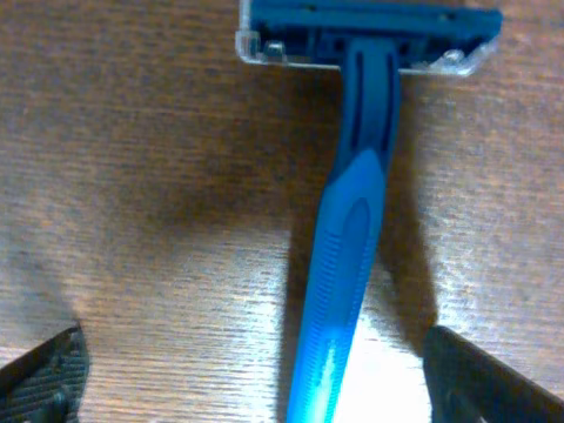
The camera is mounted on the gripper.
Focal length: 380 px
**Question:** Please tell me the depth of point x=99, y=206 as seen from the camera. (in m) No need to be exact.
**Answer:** 0.08m

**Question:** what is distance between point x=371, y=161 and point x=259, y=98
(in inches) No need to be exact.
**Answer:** 1in

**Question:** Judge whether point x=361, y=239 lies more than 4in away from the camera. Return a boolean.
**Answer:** false

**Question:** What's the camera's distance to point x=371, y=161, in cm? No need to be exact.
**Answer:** 7cm

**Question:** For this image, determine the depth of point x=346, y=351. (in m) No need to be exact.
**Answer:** 0.08m

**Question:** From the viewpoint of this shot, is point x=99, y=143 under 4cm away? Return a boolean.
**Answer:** false

